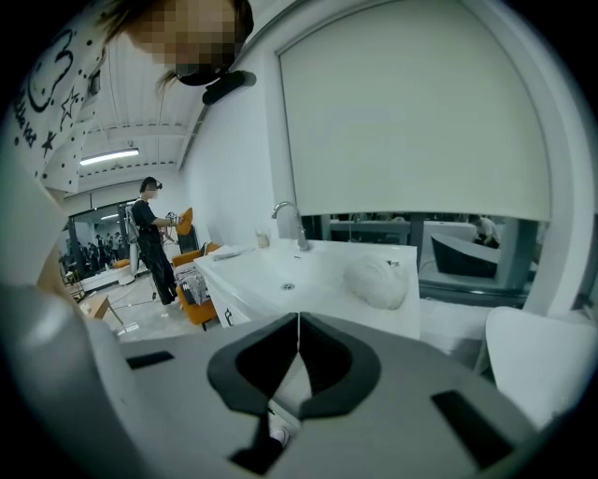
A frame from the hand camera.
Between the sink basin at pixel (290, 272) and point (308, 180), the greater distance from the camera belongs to point (308, 180).
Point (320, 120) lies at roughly 71 cm from the camera.
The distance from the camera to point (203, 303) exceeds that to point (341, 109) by 36 cm.
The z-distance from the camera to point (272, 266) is 66 cm.
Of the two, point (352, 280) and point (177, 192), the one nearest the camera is point (352, 280).
